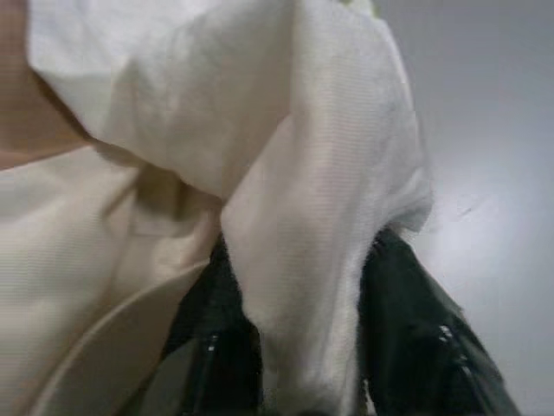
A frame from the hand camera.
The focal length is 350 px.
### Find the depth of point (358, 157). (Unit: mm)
62 mm

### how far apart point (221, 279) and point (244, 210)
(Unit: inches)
0.5 in

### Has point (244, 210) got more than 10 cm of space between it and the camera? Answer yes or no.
no

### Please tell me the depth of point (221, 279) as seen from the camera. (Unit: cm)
6.3 cm

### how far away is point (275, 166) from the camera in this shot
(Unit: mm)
65 mm

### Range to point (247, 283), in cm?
6.2 cm

